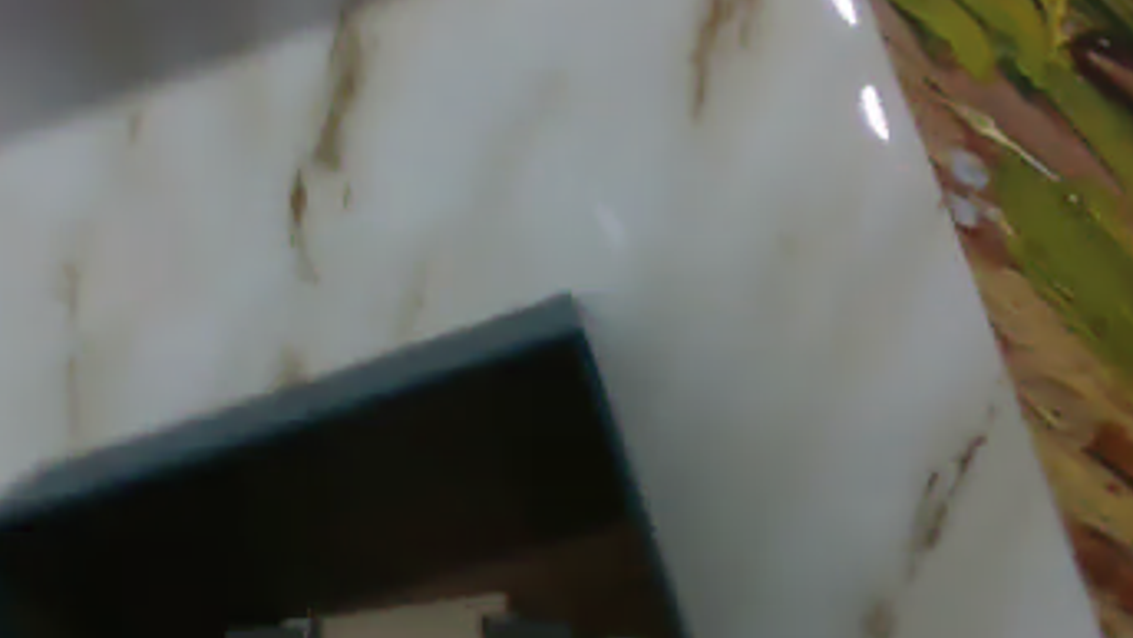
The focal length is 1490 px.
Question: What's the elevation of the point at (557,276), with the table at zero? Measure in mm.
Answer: about 0 mm

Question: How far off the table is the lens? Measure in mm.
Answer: about 382 mm

